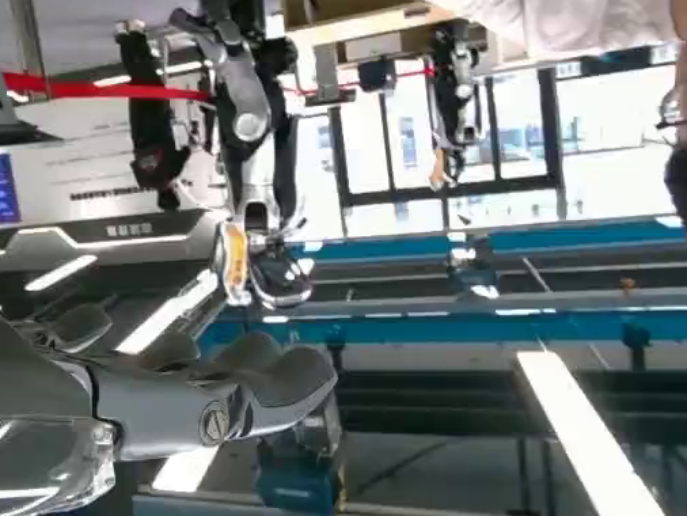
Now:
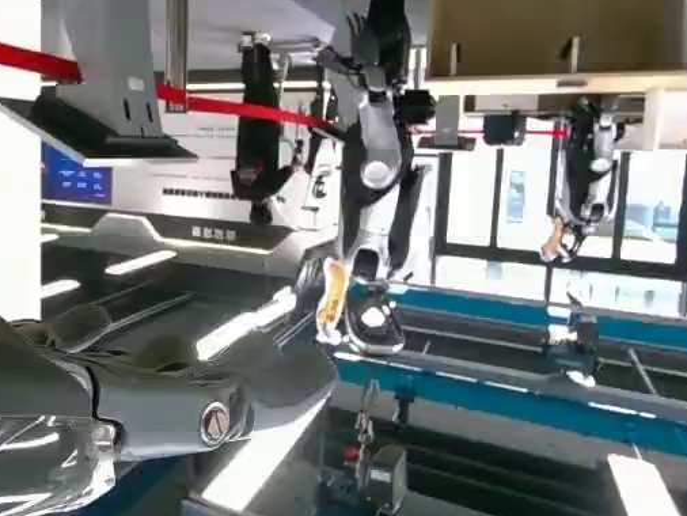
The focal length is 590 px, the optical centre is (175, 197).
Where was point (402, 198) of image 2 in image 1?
[280, 147]
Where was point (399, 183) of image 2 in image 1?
[273, 133]
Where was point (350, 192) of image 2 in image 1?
[228, 149]
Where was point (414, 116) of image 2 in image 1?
[277, 65]
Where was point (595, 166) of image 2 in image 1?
[459, 92]
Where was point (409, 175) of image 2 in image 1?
[283, 124]
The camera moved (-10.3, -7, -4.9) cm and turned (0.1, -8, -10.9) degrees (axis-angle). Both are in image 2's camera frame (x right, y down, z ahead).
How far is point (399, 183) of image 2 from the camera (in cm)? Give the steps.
Same point in image 1: (273, 133)
Lens distortion: small
Corrected for the turn = (273, 133) rotated by (-0.1, 8, 10.9) degrees = (371, 160)
Shift in x = 371 - 399 = -28 px
Pixels from centre = 371 - 175 = 196 px
Depth = (focal length * move right - pixels from centre * move ahead) / shift = (590 * (-10.3) - 196 * (-4.9)) / (-28) = (-6077 - (-960.4)) / (-28) = -5116.6 / (-28) = 182.7 cm
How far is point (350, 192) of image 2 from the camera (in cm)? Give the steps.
Same point in image 1: (228, 149)
Lens distortion: small
Corrected for the turn = (228, 149) rotated by (-0.1, 8, 10.9) degrees = (320, 168)
Shift in x = 320 - 350 = -30 px
Pixels from centre = 320 - 175 = 145 px
Depth = (focal length * move right - pixels from centre * move ahead) / shift = (590 * (-10.3) - 145 * (-4.9)) / (-30) = (-6077 - (-710.5)) / (-30) = -5366.5 / (-30) = 178.9 cm
